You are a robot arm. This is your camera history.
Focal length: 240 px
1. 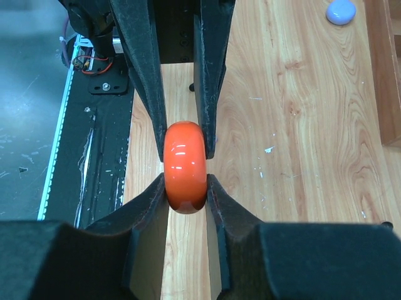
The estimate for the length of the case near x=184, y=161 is 47mm.
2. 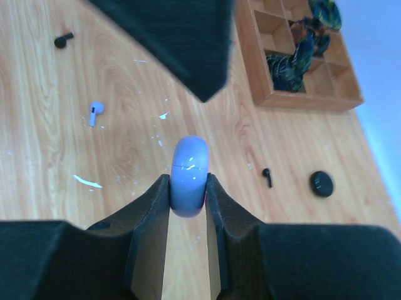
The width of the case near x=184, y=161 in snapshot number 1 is 20mm.
